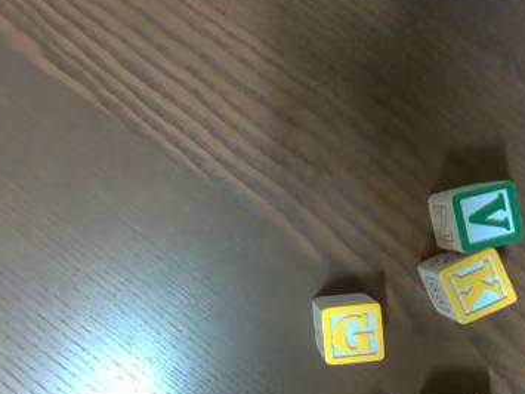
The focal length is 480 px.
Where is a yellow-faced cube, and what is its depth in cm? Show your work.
Location: (466, 280)
Endpoints: (454, 253), (481, 315)
Apparent span = √((481 - 454)² + (315 - 253)²) = 68 px
Actual span ≈ 3.4 cm
Distance = focal length · actual span / apparent span = 480 · 3.4 / 68 = 24.0 cm
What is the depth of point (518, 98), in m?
0.255
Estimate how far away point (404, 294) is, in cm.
26.9
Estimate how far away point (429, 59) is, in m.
0.257
